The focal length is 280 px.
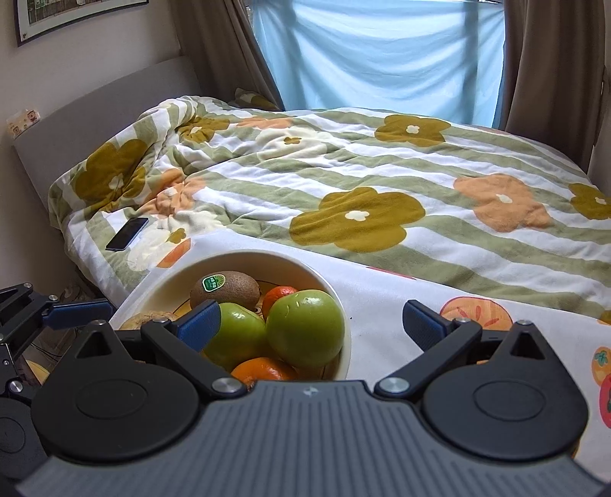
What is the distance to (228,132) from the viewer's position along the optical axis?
3.361 ft

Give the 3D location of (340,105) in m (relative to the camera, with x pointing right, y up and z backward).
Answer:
(0.167, 0.679, -1.389)

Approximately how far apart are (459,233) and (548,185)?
1.474ft

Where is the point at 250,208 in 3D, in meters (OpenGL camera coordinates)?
(-0.147, 0.068, -0.714)

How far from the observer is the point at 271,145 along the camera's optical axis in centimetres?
93.8

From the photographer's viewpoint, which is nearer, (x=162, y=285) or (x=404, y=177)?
(x=162, y=285)

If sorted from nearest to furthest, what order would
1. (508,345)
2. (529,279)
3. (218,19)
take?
(508,345) < (529,279) < (218,19)

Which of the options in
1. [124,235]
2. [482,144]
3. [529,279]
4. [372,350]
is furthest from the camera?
[482,144]

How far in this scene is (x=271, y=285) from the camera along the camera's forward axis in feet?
0.865

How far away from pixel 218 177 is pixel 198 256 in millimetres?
600

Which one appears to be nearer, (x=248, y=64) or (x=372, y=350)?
(x=372, y=350)

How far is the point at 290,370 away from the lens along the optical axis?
17.1 centimetres

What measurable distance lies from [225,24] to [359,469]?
1.678m

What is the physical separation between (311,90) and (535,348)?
1562 millimetres

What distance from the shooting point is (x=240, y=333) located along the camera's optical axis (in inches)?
7.37

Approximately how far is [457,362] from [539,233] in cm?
67.6

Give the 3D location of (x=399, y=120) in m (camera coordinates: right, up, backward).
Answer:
(0.347, 0.435, -0.989)

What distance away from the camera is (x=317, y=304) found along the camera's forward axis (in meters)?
0.183

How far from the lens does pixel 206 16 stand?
45.09 inches

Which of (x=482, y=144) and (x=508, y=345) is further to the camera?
(x=482, y=144)

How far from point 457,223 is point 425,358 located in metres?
0.576

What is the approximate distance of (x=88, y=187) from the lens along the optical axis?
27.37 inches

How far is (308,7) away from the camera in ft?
3.589
